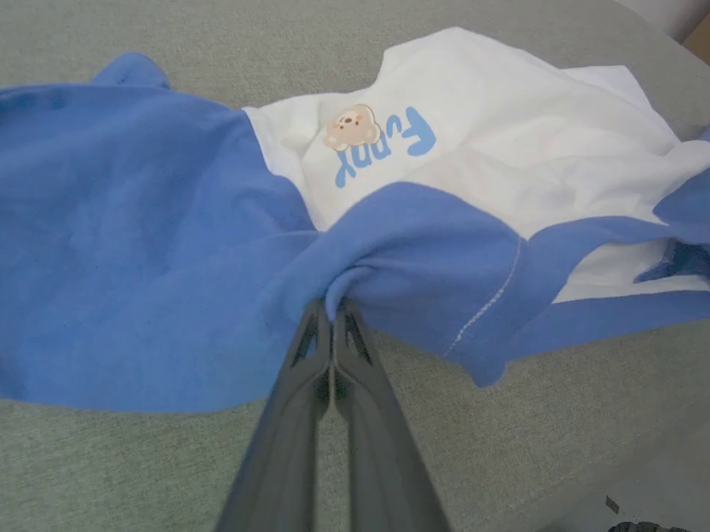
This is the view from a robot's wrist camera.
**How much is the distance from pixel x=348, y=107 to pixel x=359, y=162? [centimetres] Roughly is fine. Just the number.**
3

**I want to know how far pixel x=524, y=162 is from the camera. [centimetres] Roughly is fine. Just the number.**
19

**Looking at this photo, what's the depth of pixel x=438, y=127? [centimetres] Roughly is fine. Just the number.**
18

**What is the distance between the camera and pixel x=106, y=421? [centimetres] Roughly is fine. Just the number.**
14

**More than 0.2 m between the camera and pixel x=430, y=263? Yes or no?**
no

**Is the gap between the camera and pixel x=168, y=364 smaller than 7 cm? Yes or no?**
no

